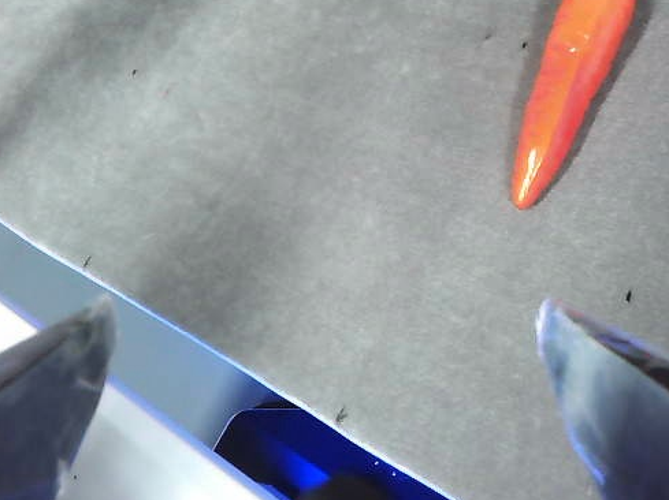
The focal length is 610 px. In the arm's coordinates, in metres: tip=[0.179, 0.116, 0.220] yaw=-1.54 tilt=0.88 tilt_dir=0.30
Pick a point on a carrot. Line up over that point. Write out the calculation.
Carrot: pixel (568, 64)
Where the gripper would land: (456, 429)
Gap right in the image: about 0.081 m
Gap up in the image: about 0.182 m
Image right, in the arm's axes = (cos(yaw), sin(yaw)) = (cos(-1.54), sin(-1.54)) = (0.031, -1.000)
Image up, in the arm's axes = (-sin(yaw), cos(yaw)) = (1.000, 0.031)
Move = gap right * image right + gap up * image up = 0.081 * (0.031, -1.000) + 0.182 * (1.000, 0.031) = (0.185, -0.075) m
New position = tip + move = (0.179, 0.116) + (0.185, -0.075) = (0.364, 0.041) m
Length of the move = sqrt(0.185^2 + (-0.075)^2) = 0.200 m
Lined up already (within 0.02 m)? 0.200 >= 0.02, so no
